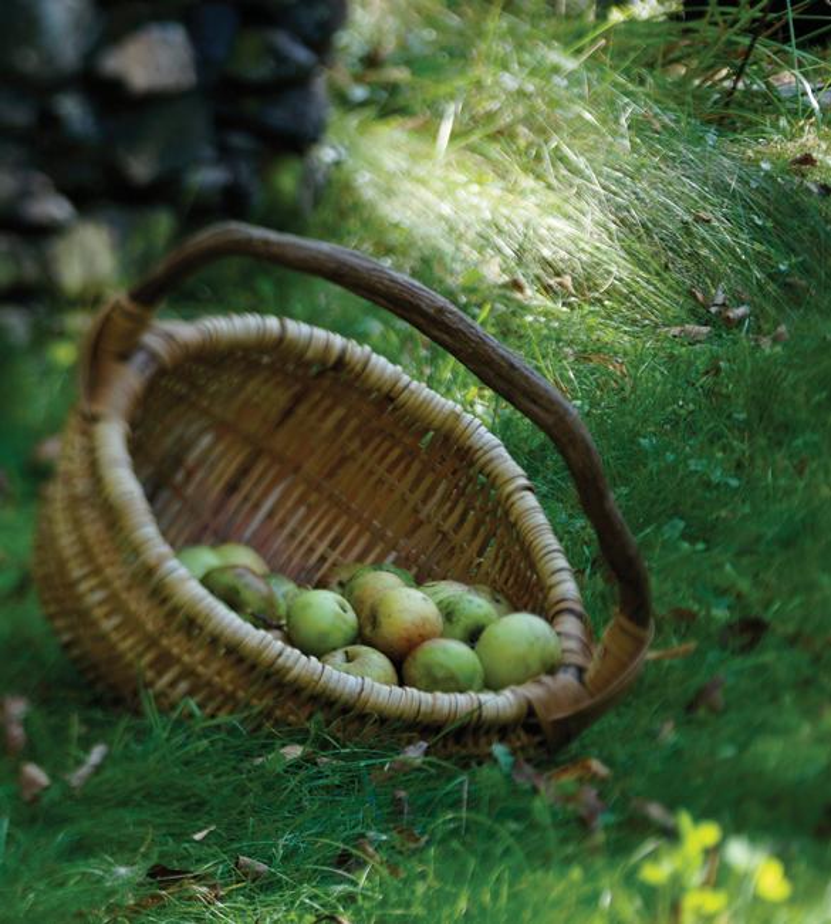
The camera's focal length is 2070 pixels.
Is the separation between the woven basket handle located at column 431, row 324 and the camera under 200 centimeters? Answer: Yes
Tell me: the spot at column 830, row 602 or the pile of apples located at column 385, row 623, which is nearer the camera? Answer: The spot at column 830, row 602
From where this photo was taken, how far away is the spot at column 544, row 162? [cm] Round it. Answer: 161 centimeters
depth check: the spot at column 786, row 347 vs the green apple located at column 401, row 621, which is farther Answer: The green apple located at column 401, row 621
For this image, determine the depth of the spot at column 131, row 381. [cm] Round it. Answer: 165 centimeters
